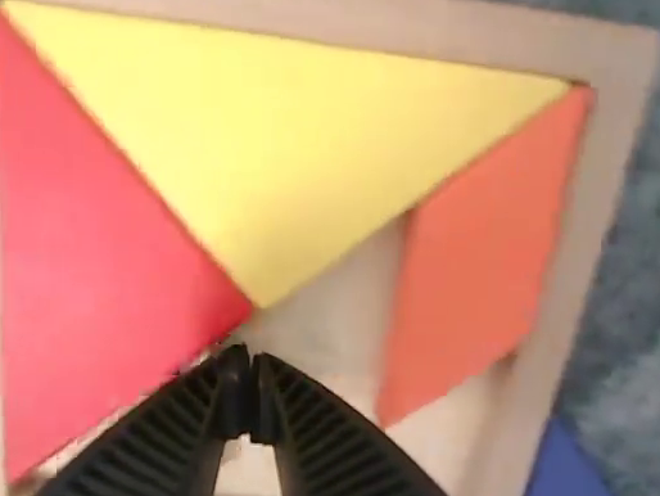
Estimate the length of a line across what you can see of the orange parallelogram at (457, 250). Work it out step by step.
Physical span ≈ 2.8 cm
Edge pixels: (405, 238), (545, 272)
Span in the image = √((545 - 405)² + (272 - 238)²) = 144 px
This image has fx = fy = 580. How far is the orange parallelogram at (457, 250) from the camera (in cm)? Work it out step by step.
Distance from the camera = focal length × physical span / span in the image = 580 × 2.8 / 144 = 11.3 cm
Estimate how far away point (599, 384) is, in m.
0.126
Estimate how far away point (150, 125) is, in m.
0.103
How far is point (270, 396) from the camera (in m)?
0.111
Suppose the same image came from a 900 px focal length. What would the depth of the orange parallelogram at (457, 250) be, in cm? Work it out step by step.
Distance from the camera = focal length × physical span / span in the image = 900 × 2.8 / 144 = 17.5 cm
